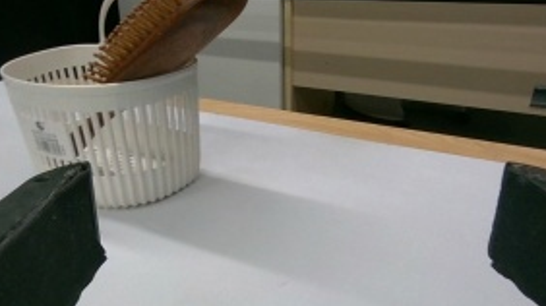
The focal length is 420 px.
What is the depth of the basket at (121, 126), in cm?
31.4
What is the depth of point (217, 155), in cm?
40.6
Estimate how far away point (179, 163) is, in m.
0.33
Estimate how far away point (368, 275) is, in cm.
25.1
